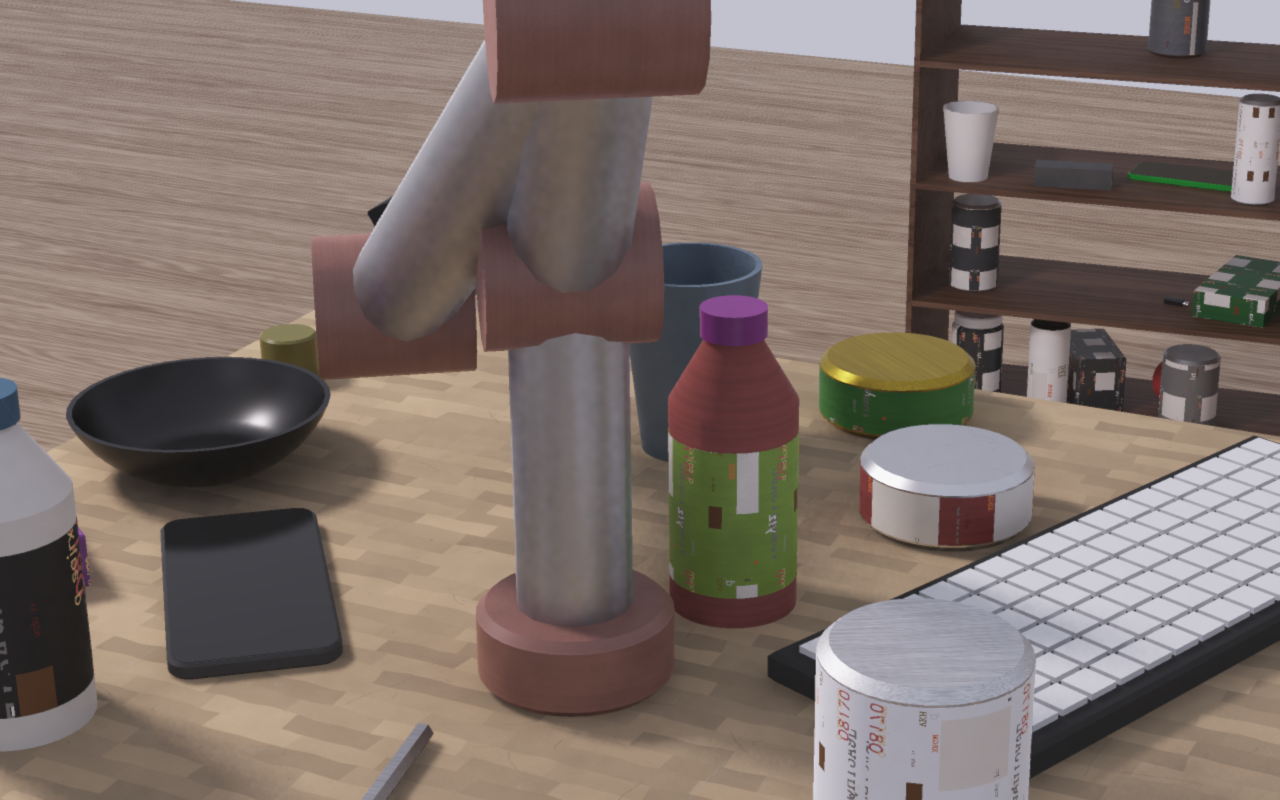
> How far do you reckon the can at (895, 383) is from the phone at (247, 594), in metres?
0.37 m
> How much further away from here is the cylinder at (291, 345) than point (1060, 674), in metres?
0.36 m
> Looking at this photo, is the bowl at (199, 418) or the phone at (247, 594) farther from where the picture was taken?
The bowl
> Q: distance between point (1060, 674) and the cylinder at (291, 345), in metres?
0.54 m
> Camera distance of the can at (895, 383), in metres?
1.21 m
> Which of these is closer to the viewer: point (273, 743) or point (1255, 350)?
Point (273, 743)
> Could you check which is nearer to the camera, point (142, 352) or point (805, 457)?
Point (805, 457)
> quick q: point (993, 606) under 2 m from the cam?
Yep
